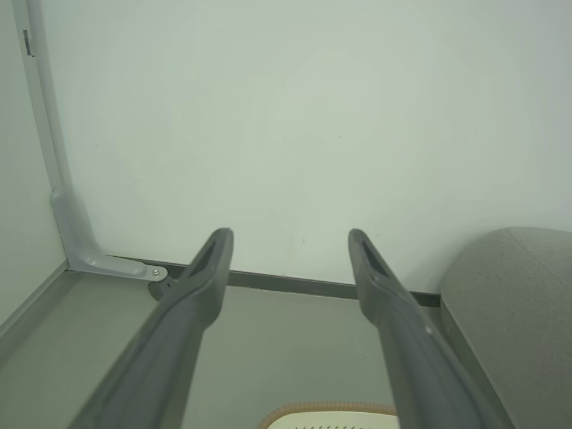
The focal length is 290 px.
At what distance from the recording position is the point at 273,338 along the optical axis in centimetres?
63.0

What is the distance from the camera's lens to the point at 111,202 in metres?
0.611

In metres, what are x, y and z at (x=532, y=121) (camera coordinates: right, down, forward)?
(0.472, -0.178, 0.540)

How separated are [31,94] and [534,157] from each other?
93.2cm

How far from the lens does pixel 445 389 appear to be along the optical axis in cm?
6.6

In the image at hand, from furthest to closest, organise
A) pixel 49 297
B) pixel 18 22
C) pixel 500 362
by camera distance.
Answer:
pixel 49 297, pixel 500 362, pixel 18 22

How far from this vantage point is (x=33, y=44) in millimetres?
445

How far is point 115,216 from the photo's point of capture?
62.8cm

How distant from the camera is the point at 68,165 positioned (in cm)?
56.7

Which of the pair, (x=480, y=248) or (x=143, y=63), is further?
(x=480, y=248)

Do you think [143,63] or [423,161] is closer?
[143,63]

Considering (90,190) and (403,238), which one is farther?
(403,238)

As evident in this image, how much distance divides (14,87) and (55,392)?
19.54 inches

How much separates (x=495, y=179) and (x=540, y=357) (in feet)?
1.147

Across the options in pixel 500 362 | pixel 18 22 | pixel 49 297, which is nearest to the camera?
pixel 18 22

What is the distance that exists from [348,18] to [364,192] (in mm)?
313

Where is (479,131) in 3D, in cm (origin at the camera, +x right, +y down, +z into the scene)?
(37.3, -16.0, 55.1)

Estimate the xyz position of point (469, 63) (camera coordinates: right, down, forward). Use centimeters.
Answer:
(31.4, -25.9, 49.2)

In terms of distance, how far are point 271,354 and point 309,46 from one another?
58.7cm

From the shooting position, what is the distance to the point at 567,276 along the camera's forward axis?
46.0 centimetres

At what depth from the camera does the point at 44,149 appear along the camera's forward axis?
1.666 feet

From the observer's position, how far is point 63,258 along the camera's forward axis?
59.8cm

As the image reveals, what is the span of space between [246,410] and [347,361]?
0.784ft
